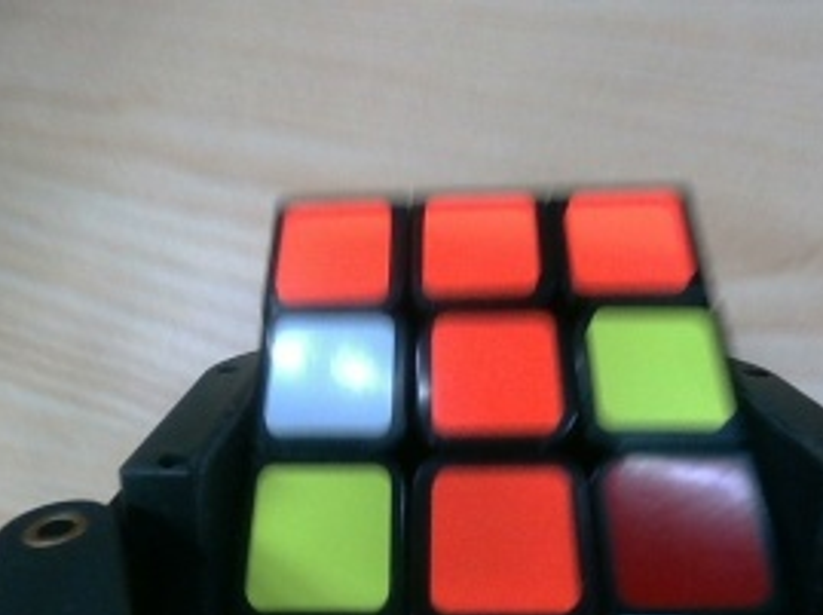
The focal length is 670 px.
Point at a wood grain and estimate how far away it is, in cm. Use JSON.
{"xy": [22, 212], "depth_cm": 16.9}
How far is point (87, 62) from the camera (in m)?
0.196
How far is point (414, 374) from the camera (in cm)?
7.0
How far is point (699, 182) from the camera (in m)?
0.162
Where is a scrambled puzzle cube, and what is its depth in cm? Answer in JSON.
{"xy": [509, 509], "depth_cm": 6.2}
